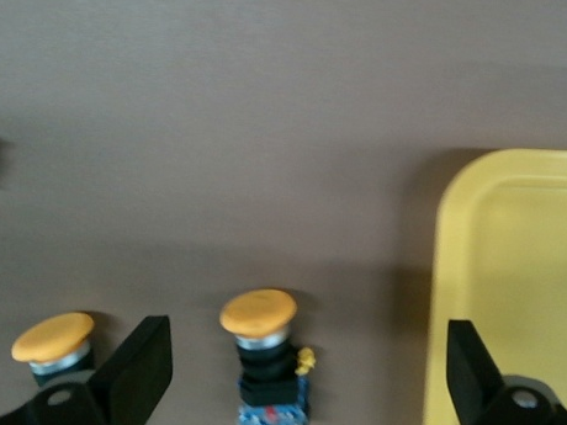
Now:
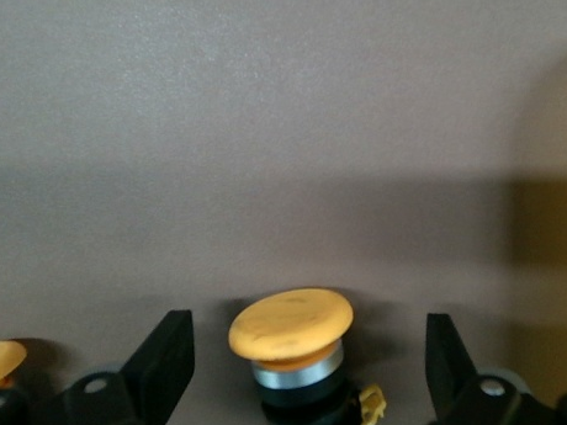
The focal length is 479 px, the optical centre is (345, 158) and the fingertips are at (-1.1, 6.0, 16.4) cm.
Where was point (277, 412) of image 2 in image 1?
[249, 362]
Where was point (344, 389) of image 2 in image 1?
[288, 350]
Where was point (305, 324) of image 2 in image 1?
[266, 314]
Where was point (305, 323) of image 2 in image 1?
[266, 313]
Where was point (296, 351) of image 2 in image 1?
[260, 329]
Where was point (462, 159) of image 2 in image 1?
[364, 232]
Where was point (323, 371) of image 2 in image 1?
[276, 341]
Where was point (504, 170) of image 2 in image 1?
[389, 246]
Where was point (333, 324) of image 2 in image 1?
[283, 315]
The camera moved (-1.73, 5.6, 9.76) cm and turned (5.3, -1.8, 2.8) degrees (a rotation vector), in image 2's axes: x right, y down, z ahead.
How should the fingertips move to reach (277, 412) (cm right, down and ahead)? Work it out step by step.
Same point in image 1: (249, 362)
Lens distortion: small
With the camera's turn undone = (249, 362) rotated by (-5.3, 1.8, -2.8) degrees = (272, 420)
Disparity in y = 420 − 412 = 8 px, too small to triangulate
Depth by eye ≈ 14.5 cm
Right of the camera = (x − centre x) × depth ÷ focal length = (277 − 345) × 14.5 ÷ 479 = -2.1 cm
Down from the camera = (y − centre y) × depth ÷ focal length = (412 − 158) × 14.5 ÷ 479 = 7.7 cm
From the fingertips = (right, down, depth) − fingertips = (-2.1, 7.7, 14.5) − (-1.1, 6.0, 16.4) = (-1.0, 1.7, -1.9) cm
Between the fingers? maybe
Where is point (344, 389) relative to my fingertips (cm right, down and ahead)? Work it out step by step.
Same point in image 1: (288, 350)
Lens distortion: small
With the camera's turn undone = (288, 350) rotated by (-5.3, 1.8, -2.8) degrees = (312, 405)
Disparity in x = 312 − 344 = -32 px
Pixels from centre = 312 − 345 = -33 px
Depth = (focal length × move right − pixels from centre × move ahead) ÷ disparity = (479 × (-1.73) − (-33) × 9.76) ÷ (-32) = (-828.67 − (-322.08)) ÷ (-32) = -506.59 ÷ (-32) = 15.8 cm
Right of the camera = (x − centre x) × depth ÷ focal length = (344 − 345) × 15.8 ÷ 479 = 0.0 cm
Down from the camera = (y − centre y) × depth ÷ focal length = (389 − 158) × 15.8 ÷ 479 = 7.6 cm
From the fingertips = (right, down, depth) − fingertips = (0.0, 7.6, 15.8) − (-1.1, 6.0, 16.4) = (1.1, 1.6, -0.6) cm
Between the fingers? maybe
